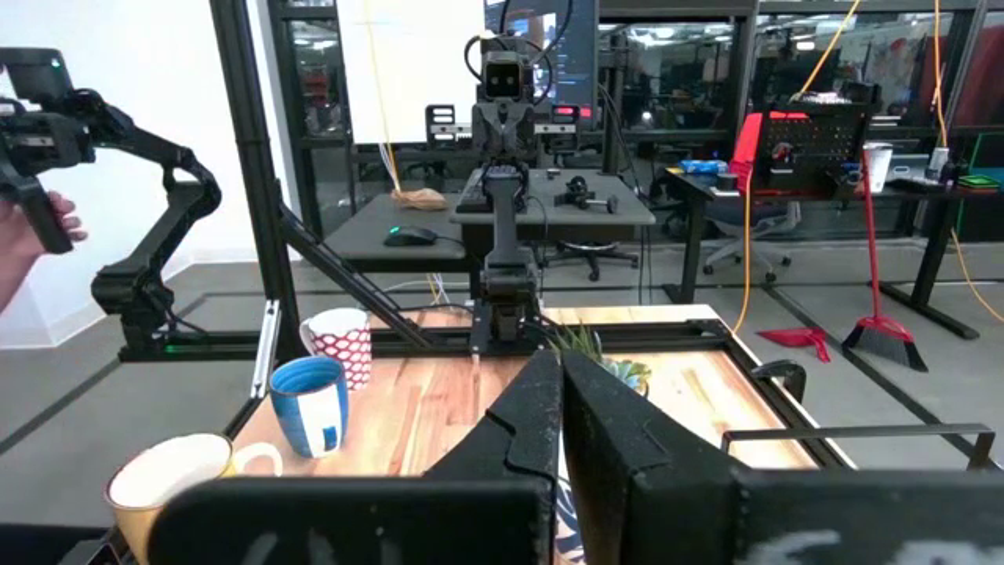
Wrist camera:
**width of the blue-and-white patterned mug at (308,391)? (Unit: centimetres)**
7.7 centimetres

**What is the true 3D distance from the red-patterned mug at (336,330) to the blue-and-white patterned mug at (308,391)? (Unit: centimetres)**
15.4 centimetres

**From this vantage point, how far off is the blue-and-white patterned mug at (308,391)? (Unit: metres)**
0.568 metres

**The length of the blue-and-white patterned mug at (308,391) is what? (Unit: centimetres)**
11.7 centimetres

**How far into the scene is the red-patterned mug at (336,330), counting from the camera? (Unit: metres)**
0.711 metres

